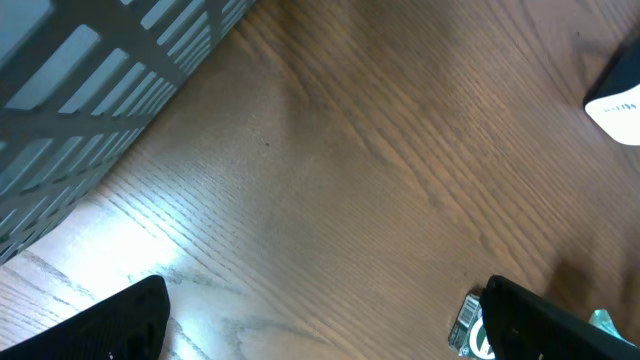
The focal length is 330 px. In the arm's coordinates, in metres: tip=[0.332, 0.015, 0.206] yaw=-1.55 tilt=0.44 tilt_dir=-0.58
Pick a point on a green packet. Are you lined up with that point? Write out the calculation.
Green packet: at (467, 336)
Spot straight below the gripper: (262, 194)
Error right in the picture ≈ 0.220 m
Error up in the picture ≈ -0.163 m
Picture right, in the arm's axes = (cos(yaw), sin(yaw)) = (cos(-1.55), sin(-1.55)) = (0.021, -1.000)
Picture up, in the arm's axes = (-sin(yaw), cos(yaw)) = (1.000, 0.021)
Move = error right × picture right + error up × picture up = 0.220 × (0.021, -1.000) + (-0.163) × (1.000, 0.021) = (-0.158, -0.223) m
Goal = tip + move = (0.332, 0.015) + (-0.158, -0.223) = (0.174, -0.208) m
Distance to move = √((-0.158)² + (-0.223)²) = 0.273 m
Lined up (within 0.02 m)? 0.273 ≥ 0.02, so no
